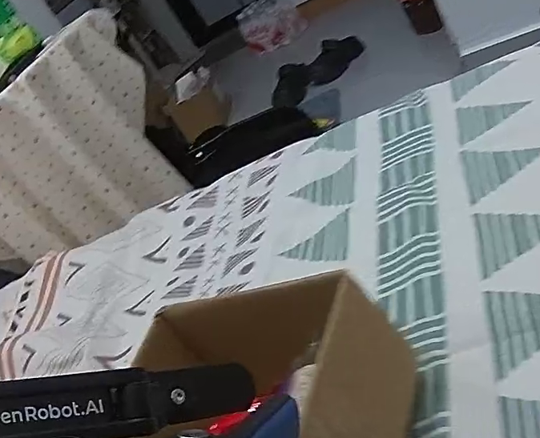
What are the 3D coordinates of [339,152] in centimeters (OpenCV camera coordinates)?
(7.2, -7.0, 62.7)

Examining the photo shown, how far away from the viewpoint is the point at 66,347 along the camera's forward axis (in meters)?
0.655

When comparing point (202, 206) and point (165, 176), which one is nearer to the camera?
point (202, 206)

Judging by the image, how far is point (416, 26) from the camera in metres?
1.888

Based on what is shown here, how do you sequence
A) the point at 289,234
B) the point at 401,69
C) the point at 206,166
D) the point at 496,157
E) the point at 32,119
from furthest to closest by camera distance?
the point at 401,69 > the point at 206,166 > the point at 32,119 > the point at 289,234 > the point at 496,157

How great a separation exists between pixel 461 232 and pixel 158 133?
139.7cm

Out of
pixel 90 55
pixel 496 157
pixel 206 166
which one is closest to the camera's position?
pixel 496 157

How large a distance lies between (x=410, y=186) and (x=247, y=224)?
19.7 cm

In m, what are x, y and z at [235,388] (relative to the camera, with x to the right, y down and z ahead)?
(-0.013, 0.057, 0.200)

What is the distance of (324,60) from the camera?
6.532 feet

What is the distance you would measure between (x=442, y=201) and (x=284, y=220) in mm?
174

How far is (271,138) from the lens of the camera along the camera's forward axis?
4.283 feet

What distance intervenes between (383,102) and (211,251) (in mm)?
1177

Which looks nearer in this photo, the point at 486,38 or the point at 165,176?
the point at 165,176

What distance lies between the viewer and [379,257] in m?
0.468

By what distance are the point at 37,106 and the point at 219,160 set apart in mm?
522

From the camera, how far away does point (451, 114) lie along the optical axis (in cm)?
55.5

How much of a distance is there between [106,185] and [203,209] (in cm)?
36.6

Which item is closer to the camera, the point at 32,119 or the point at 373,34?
the point at 32,119

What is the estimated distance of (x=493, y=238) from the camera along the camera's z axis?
0.400 meters

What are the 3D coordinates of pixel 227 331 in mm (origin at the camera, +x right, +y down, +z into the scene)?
(-28, 71, 376)

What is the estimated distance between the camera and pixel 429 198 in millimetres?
481

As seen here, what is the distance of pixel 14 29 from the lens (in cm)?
104.4
